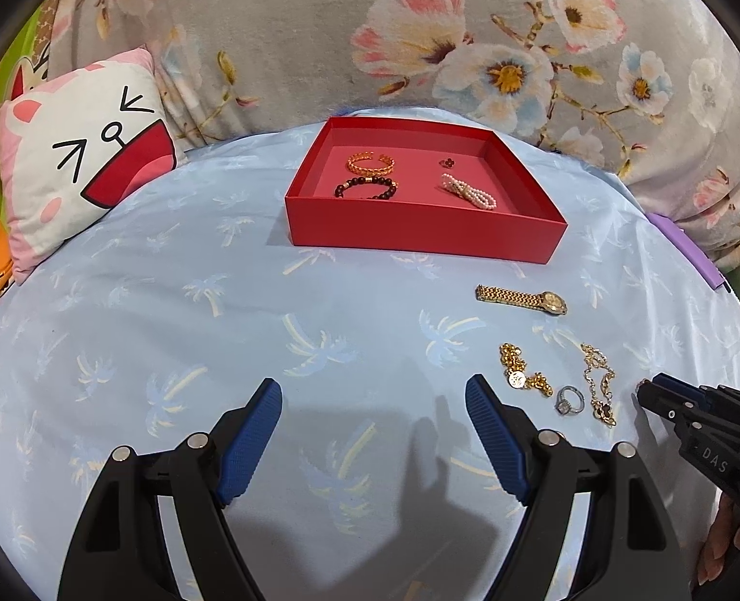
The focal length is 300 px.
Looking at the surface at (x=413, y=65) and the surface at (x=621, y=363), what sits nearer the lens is the surface at (x=621, y=363).
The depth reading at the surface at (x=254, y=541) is 3.5 inches.
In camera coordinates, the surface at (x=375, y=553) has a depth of 3.6 inches.
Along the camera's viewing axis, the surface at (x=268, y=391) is 4.0 inches out.
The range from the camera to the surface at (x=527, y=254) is 9.5 inches.
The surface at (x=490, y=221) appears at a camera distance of 8.5 inches.
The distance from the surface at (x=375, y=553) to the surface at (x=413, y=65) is 22.0 inches.
